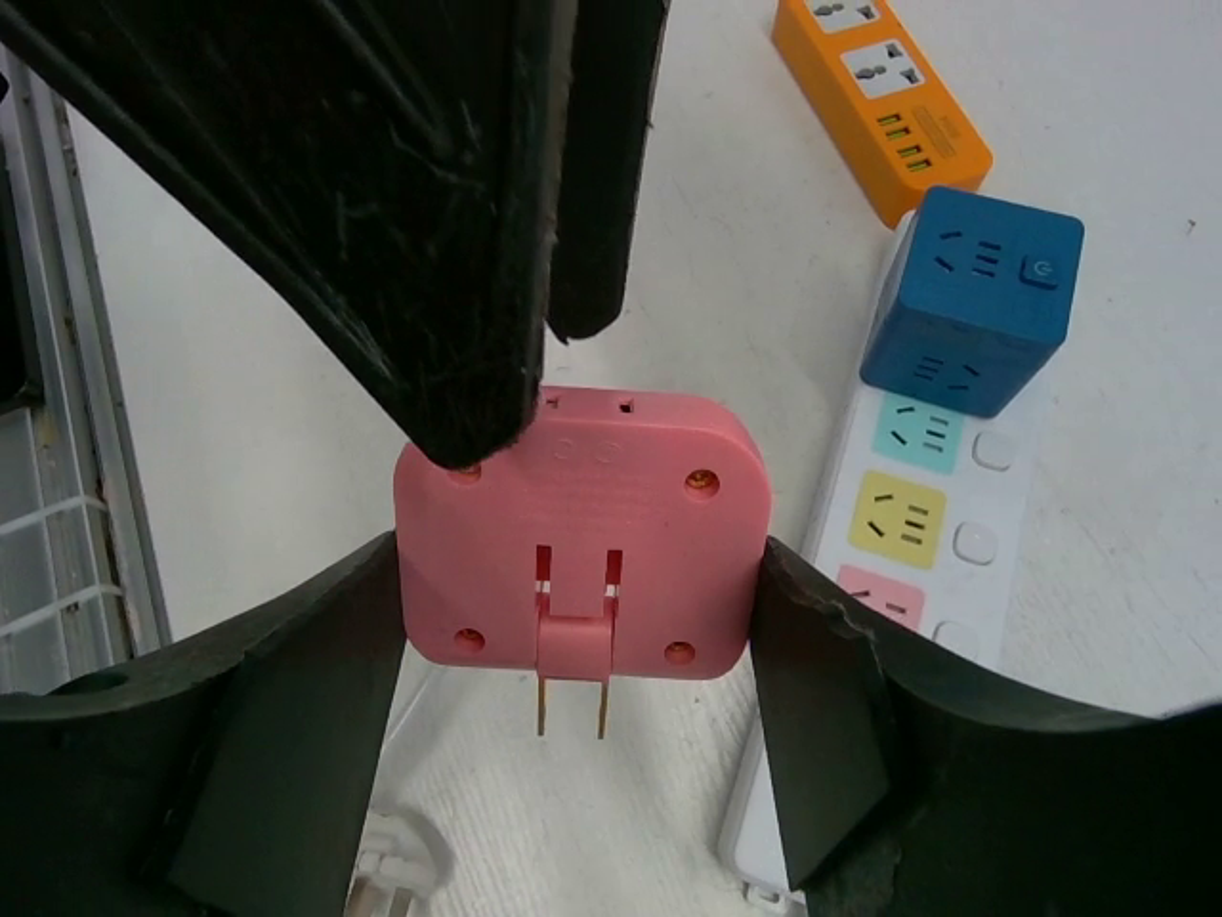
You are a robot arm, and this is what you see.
Q1. Which side of the pink square adapter needs a block so the blue cube socket can't slide sideways into it, left or right, from the camera's view?
A1. right

Q2. Suppose the picture is rotated 270 degrees counterclockwise. Is the blue cube socket then in the bottom or top half?
A2. bottom

Q3. Which is horizontally closer to the image's right edge, the pink square adapter or the orange power strip?
A3. the orange power strip

Q4. Scanning sideways across the image, starting from which edge, right or left, would the orange power strip turn up sooner?
A4. right

Q5. With y growing downward, would a filter keeping objects whose y is greater than the y of the blue cube socket keep the orange power strip?
A5. no

Q6. Assuming the blue cube socket and the pink square adapter were identical in real size, which would cover fewer pixels, the pink square adapter or the blue cube socket?
A6. the blue cube socket

